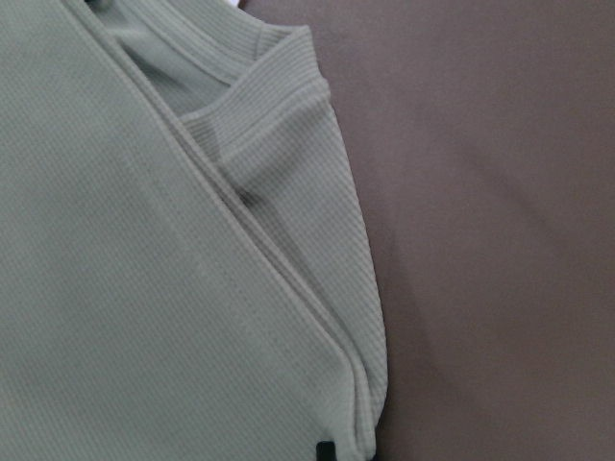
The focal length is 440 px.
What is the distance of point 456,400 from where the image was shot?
0.488 feet

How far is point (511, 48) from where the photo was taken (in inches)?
5.97

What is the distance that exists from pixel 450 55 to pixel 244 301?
0.367 ft

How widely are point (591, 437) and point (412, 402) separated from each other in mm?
57

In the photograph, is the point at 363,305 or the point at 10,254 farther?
the point at 10,254

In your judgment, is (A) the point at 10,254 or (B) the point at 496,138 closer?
(B) the point at 496,138

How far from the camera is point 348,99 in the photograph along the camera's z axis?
15.8 centimetres

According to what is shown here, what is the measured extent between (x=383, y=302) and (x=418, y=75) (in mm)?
80

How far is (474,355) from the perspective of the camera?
14.9 cm

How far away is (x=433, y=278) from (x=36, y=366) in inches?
5.95

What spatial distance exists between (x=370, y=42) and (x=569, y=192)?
85 millimetres

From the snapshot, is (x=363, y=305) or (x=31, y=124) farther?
(x=31, y=124)

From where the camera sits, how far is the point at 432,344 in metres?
0.15

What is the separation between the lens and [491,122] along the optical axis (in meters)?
0.15

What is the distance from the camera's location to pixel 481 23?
153 millimetres

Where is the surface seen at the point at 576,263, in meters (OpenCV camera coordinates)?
(0.088, 0.011, 0.146)

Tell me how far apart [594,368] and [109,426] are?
16.9cm

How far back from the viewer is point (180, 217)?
0.524ft

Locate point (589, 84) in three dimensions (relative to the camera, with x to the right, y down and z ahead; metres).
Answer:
(0.094, -0.048, 0.148)

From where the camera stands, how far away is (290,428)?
0.15 metres

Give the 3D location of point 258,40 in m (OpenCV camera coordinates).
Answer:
(-0.018, -0.068, 0.160)
